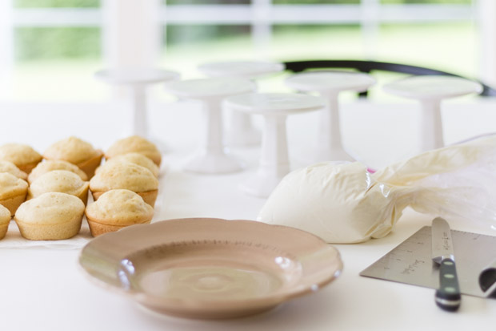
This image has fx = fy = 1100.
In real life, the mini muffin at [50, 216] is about 70 mm long.
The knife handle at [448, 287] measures 17 mm across.
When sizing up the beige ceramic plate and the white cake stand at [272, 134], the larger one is the beige ceramic plate.
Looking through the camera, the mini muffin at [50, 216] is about 1112 mm away.
